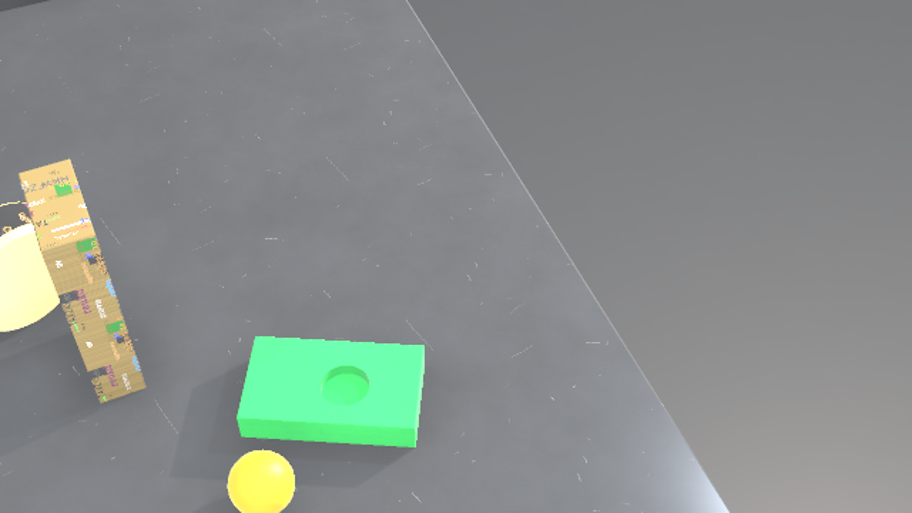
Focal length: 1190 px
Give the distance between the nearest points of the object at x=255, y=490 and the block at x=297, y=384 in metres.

0.024 metres

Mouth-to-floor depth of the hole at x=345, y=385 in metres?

0.009 metres

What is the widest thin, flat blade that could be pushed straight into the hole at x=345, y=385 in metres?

0.031 metres

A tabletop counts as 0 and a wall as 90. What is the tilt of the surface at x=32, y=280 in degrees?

90 degrees

